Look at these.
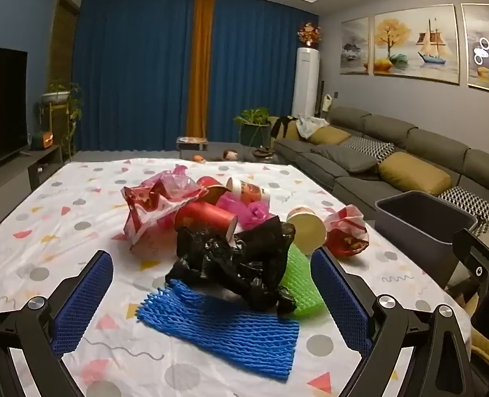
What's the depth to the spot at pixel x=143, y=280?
Roughly 28.4 centimetres.
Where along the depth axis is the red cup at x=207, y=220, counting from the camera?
Roughly 36.1 centimetres.
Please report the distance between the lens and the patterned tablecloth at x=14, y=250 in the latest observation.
Roughly 25.0 centimetres.
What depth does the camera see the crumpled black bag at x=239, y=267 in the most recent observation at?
Roughly 27.5 centimetres.
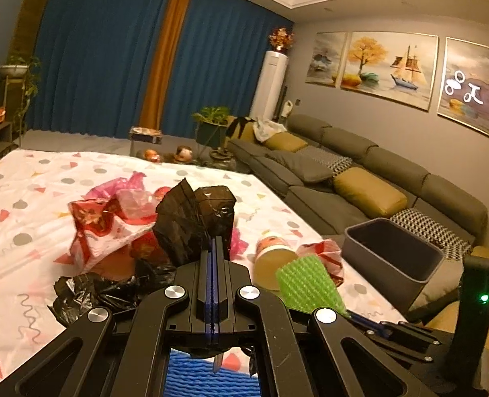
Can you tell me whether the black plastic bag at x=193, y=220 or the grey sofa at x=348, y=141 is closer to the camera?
The black plastic bag.
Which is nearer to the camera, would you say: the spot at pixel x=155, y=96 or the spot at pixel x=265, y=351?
The spot at pixel x=265, y=351.
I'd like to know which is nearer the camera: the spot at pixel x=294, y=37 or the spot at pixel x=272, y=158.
The spot at pixel x=272, y=158.
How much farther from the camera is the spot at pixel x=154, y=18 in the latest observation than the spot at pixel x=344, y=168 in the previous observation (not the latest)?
46.1 centimetres.
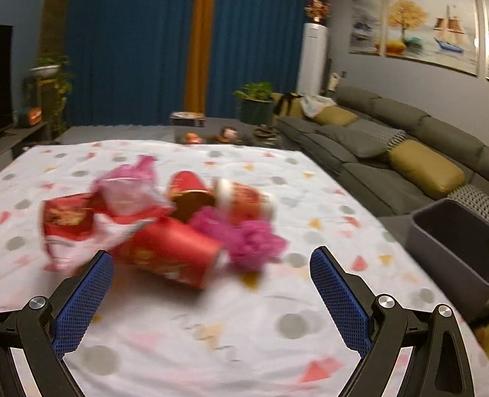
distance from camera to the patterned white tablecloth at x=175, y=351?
Roughly 17.3 centimetres.
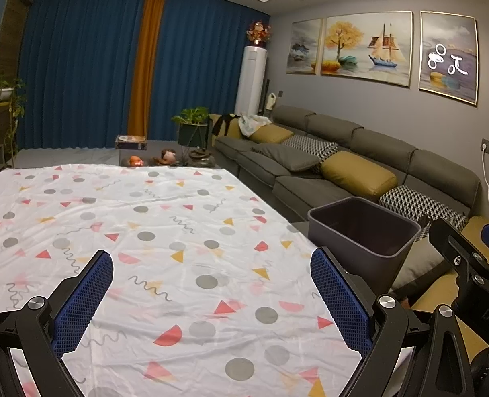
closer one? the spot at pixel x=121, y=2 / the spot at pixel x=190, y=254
The spot at pixel x=190, y=254.
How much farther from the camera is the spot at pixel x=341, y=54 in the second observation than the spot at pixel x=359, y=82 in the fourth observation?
34.9 centimetres.
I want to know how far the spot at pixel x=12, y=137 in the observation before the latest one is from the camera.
Roughly 111.7 centimetres.
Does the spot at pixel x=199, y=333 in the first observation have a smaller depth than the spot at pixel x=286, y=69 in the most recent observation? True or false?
True.
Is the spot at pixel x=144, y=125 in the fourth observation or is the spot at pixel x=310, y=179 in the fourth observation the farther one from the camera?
The spot at pixel x=144, y=125 in the fourth observation.
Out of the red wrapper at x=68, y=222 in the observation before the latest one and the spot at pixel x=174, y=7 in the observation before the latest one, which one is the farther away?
The spot at pixel x=174, y=7 in the observation before the latest one.
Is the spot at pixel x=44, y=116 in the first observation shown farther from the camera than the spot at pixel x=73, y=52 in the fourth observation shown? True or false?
False.
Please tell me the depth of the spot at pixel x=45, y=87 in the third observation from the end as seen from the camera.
Roughly 209.9 centimetres.
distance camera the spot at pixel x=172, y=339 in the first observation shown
Roughly 21.3 centimetres.
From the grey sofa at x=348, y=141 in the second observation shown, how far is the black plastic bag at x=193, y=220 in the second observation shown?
Roughly 247.4 centimetres.
